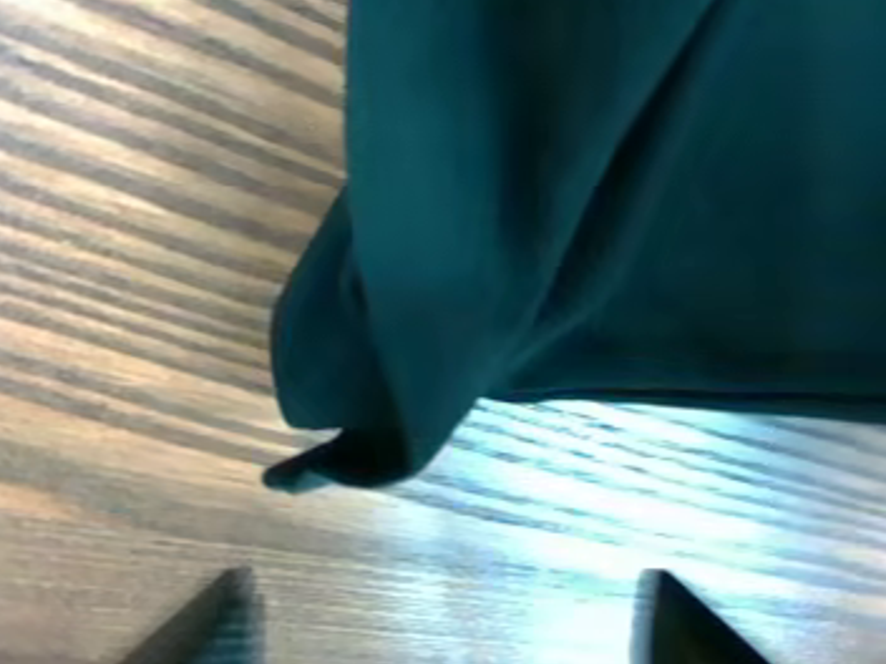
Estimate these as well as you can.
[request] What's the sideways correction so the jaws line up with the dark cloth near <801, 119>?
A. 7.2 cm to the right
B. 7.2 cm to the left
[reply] A
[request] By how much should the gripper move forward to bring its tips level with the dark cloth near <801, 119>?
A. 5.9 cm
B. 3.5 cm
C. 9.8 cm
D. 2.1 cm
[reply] C
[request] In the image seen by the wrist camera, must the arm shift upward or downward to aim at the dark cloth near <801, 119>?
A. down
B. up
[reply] B
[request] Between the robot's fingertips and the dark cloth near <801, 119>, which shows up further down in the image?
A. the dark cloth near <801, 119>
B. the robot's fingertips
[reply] B
